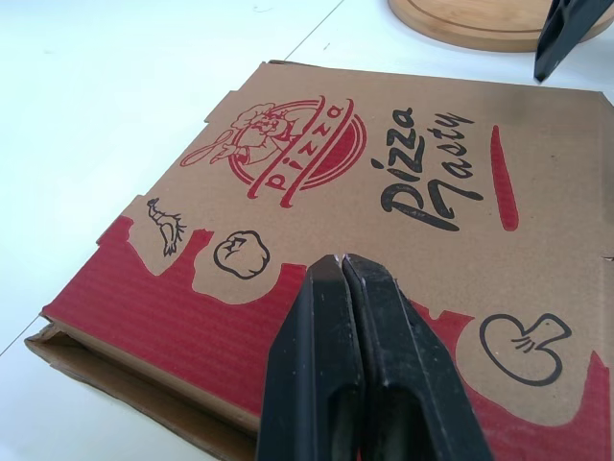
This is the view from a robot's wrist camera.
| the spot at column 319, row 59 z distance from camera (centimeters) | 31.5 |
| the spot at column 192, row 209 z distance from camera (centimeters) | 16.5 |
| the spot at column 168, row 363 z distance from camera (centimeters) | 12.1 |
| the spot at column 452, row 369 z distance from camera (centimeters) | 6.1 |
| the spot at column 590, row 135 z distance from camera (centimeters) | 15.4 |
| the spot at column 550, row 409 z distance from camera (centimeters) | 9.7 |
